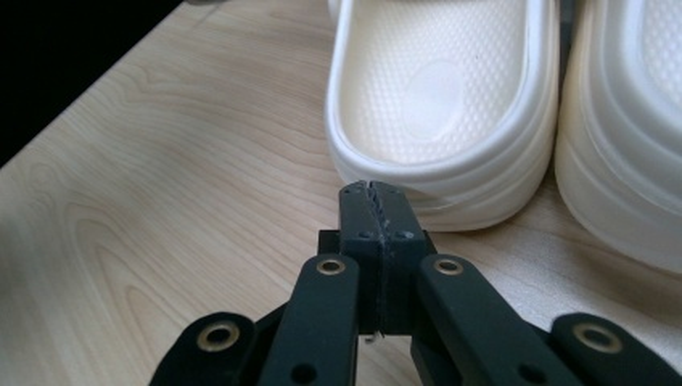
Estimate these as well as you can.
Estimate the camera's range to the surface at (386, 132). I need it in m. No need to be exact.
0.14 meters

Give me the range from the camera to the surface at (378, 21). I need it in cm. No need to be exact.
17 centimeters

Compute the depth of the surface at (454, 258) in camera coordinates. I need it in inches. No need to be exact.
3 inches

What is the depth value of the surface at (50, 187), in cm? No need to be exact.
28 centimeters

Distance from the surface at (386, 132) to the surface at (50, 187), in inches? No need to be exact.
11 inches

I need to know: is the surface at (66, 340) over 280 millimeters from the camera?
no

